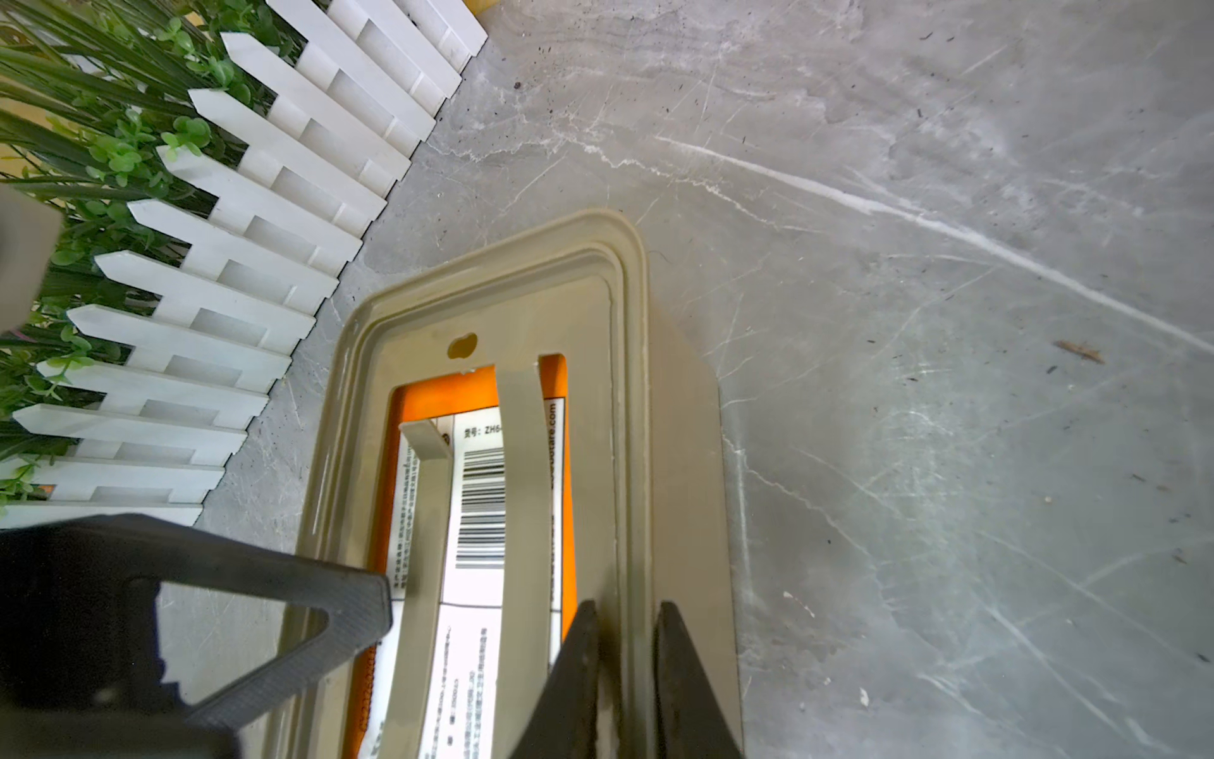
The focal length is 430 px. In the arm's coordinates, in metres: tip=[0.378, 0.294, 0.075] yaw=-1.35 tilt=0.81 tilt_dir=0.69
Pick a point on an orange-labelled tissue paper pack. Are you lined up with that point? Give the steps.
Orange-labelled tissue paper pack: pixel (484, 513)
Spot straight below the gripper: (622, 623)
Offset right in the picture ≈ -0.053 m
Offset up in the picture ≈ 0.020 m
Picture right, in the arm's axes = (cos(yaw), sin(yaw)) = (cos(-1.35), sin(-1.35)) = (0.219, -0.976)
Picture up, in the arm's axes = (-sin(yaw), cos(yaw)) = (0.976, 0.219)
Move = offset right * picture right + offset up * picture up = -0.053 * (0.219, -0.976) + 0.020 * (0.976, 0.219) = (0.008, 0.056) m
Target = tip + move = (0.378, 0.294) + (0.008, 0.056) = (0.386, 0.350) m
Length of the move = sqrt(0.008^2 + 0.056^2) = 0.057 m
Lined up (within 0.02 m)? 0.057 >= 0.02, so no
